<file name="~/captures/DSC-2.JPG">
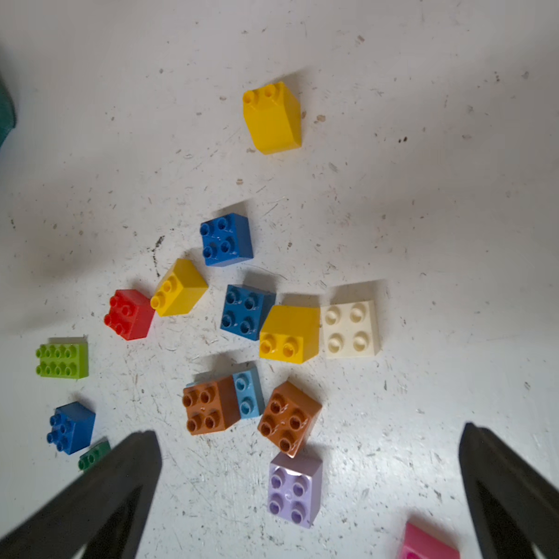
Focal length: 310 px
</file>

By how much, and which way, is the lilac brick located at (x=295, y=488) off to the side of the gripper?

The left-right offset of the lilac brick located at (x=295, y=488) with respect to the end effector is 0.3in left.

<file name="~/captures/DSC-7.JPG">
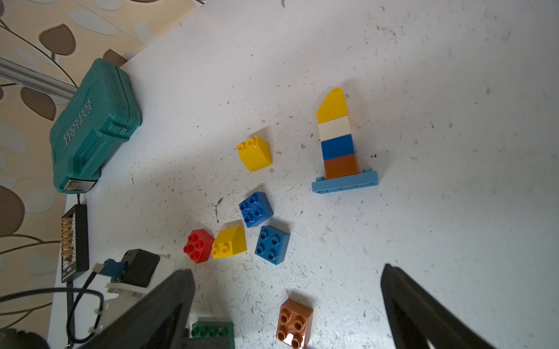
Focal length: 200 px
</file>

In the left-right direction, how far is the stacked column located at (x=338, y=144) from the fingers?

The left/right gap between the gripper fingers and the stacked column located at (x=338, y=144) measures 2.1in right.

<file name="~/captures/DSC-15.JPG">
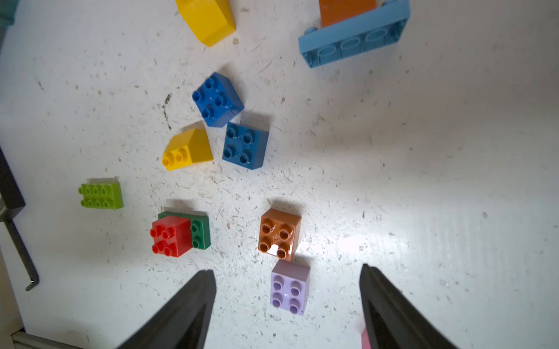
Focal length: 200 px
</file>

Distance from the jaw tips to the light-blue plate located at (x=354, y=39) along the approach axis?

Along where the gripper points, the separation between its tips and the light-blue plate located at (x=354, y=39) is 3.3in.

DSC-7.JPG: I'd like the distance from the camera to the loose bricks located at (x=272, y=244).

Relative to the camera, the loose bricks located at (x=272, y=244) sits at a depth of 8.9in.

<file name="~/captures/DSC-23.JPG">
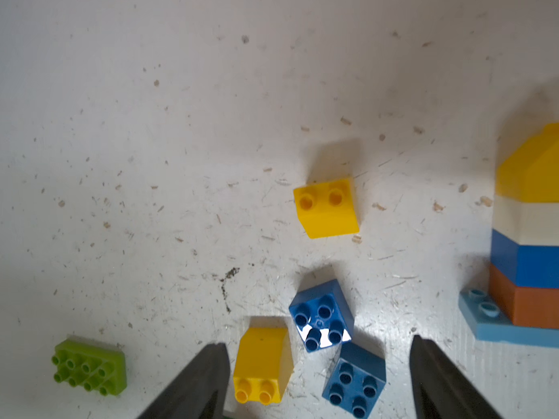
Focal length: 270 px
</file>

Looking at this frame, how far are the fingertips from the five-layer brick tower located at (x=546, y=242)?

The five-layer brick tower located at (x=546, y=242) sits 4.6in from the gripper's fingertips.

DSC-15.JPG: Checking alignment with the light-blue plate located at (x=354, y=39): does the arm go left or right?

The light-blue plate located at (x=354, y=39) lies to the gripper's right.

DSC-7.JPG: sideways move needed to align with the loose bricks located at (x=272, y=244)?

The sideways correction needed to align the end effector with the loose bricks located at (x=272, y=244) is 0.6in left.

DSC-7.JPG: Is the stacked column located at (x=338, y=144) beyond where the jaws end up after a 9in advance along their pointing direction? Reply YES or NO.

NO

